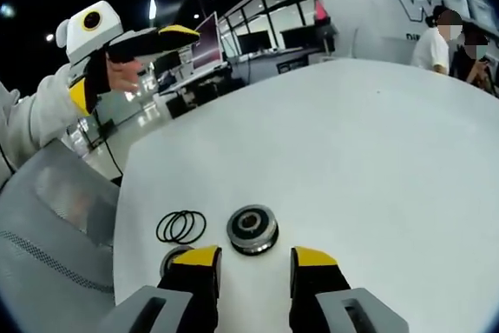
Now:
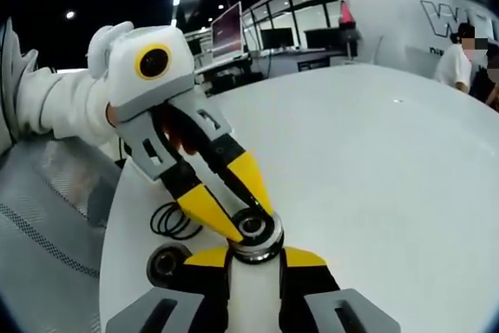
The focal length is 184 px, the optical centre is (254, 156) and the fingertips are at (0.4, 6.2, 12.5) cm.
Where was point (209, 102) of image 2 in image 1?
[194, 113]
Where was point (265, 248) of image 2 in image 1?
[261, 240]
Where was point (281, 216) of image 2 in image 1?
[273, 211]
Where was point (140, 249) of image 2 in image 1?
[149, 258]
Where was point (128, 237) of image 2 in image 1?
[136, 248]
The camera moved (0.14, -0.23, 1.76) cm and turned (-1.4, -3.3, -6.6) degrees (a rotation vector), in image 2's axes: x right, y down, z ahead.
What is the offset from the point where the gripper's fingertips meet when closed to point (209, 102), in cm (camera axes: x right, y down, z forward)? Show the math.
Match in image 1: (194, 113)
Lens distortion: small
With the camera's turn undone = (194, 113) rotated by (1.4, 3.3, 6.6) degrees = (211, 103)
Parallax in x = 211 − 209 = 2 px, too small to triangulate
Estimated depth ≈ 15.2 cm
Right of the camera ≈ -3.9 cm
Down from the camera ≈ -4.8 cm
From the fingertips = (right, down, depth) − fingertips = (-3.9, -4.8, 15.2) − (0.4, 6.2, 12.5) = (-4.3, -11.0, 2.7) cm
Would the fingertips close on that exact spot? no
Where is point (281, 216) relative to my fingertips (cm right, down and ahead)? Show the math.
Match in image 1: (273, 211)
Lens distortion: small
With the camera's turn undone = (273, 211) rotated by (1.4, 3.3, 6.6) degrees = (277, 209)
Parallax in y = 209 − 216 = -7 px, too small to triangulate
Estimated depth ≈ 15.0 cm
Right of the camera ≈ 2.4 cm
Down from the camera ≈ 5.1 cm
From the fingertips = (right, down, depth) − fingertips = (2.4, 5.1, 15.0) − (0.4, 6.2, 12.5) = (2.0, -1.1, 2.5) cm
Would the fingertips close on that exact spot? no
